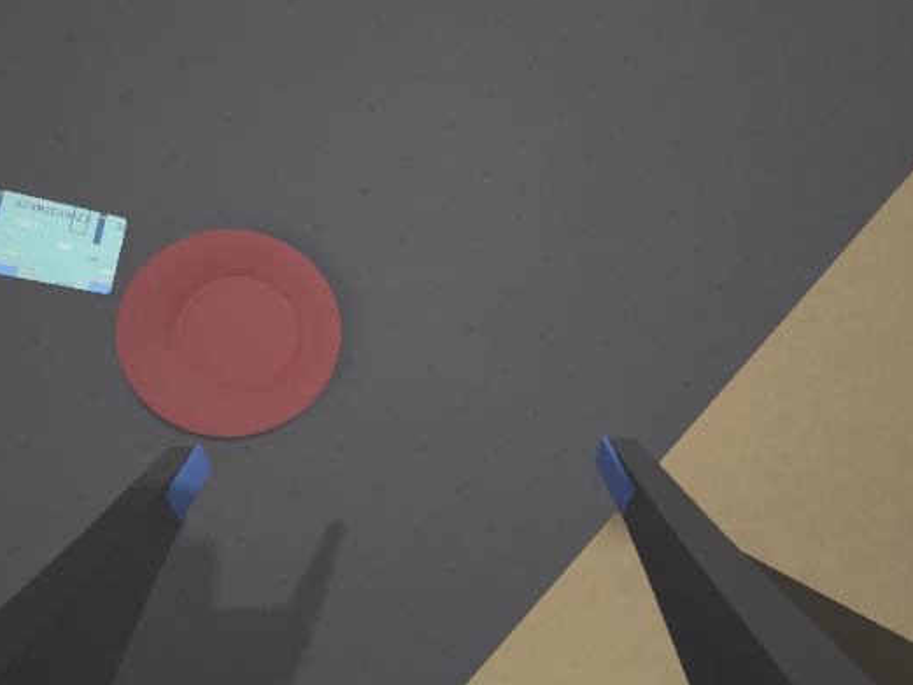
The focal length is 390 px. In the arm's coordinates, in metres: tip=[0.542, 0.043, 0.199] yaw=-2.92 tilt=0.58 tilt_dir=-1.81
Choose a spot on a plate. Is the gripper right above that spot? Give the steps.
Plate: at (228, 333)
Going straight down, the gripper lands at: (340, 364)
Error right in the image ≈ -0.080 m
Error up in the image ≈ 0.028 m
Image right, in the arm's axes = (cos(yaw), sin(yaw)) = (cos(-2.92), sin(-2.92)) = (-0.976, -0.220)
Image up, in the arm's axes = (-sin(yaw), cos(yaw)) = (0.220, -0.976)
Move = error right * image right + error up * image up = -0.080 * (-0.976, -0.220) + 0.028 * (0.220, -0.976) = (0.084, -0.010) m
New position = tip + move = (0.542, 0.043) + (0.084, -0.010) = (0.626, 0.033) m
Distance to move = sqrt(0.084^2 + (-0.010)^2) = 0.085 m
Lined up (within 0.02 m)? 0.085 >= 0.02, so no
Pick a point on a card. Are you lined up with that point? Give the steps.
Card: at (41, 240)
Going straight down, the gripper lands at: (340, 364)
Error right in the image ≈ -0.194 m
Error up in the image ≈ 0.094 m
Image right, in the arm's axes = (cos(yaw), sin(yaw)) = (cos(-2.92), sin(-2.92)) = (-0.976, -0.220)
Image up, in the arm's axes = (-sin(yaw), cos(yaw)) = (0.220, -0.976)
Move = error right * image right + error up * image up = -0.194 * (-0.976, -0.220) + 0.094 * (0.220, -0.976) = (0.210, -0.049) m
New position = tip + move = (0.542, 0.043) + (0.210, -0.049) = (0.752, -0.006) m
Distance to move = sqrt(0.210^2 + (-0.049)^2) = 0.216 m
Lined up (within 0.02 m)? 0.216 >= 0.02, so no
